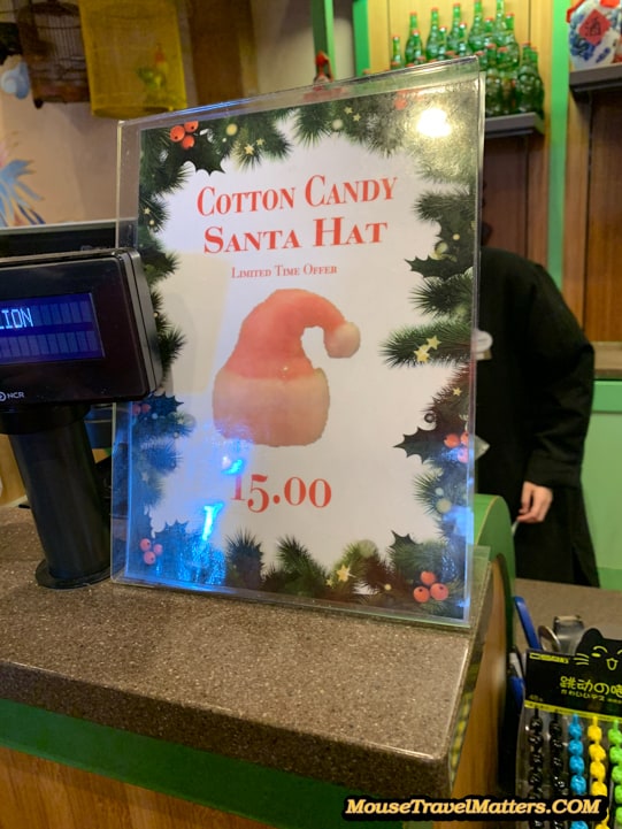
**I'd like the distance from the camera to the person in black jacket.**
7.4 feet.

